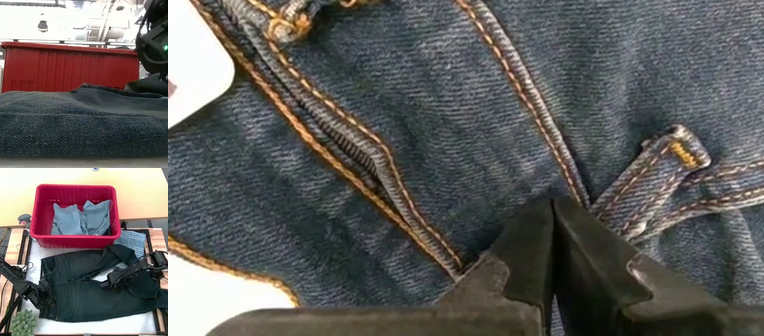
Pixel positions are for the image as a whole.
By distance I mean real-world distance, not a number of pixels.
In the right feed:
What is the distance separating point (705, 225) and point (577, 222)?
5.4 cm

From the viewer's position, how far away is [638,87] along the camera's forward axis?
108 millimetres

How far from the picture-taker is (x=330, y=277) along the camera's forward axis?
112 millimetres

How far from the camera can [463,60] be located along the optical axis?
100 mm

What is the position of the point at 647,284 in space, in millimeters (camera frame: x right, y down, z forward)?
(27, 17, 62)

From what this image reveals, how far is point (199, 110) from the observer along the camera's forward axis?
9.9cm

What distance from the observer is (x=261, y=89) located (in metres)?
0.102

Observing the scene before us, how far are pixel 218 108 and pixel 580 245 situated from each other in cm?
8.3

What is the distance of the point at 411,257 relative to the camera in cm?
11.3

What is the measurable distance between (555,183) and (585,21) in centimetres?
4.1

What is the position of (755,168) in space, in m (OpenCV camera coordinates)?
(0.080, 0.000, 0.113)

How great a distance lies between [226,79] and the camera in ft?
0.319

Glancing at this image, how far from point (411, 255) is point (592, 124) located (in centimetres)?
5.6

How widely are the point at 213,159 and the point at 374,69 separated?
0.135 feet

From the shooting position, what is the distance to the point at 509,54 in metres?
0.102

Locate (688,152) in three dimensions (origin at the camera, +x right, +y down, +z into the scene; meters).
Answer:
(0.058, -0.004, 0.109)

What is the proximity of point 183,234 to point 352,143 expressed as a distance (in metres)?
0.043

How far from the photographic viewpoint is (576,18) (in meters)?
0.102
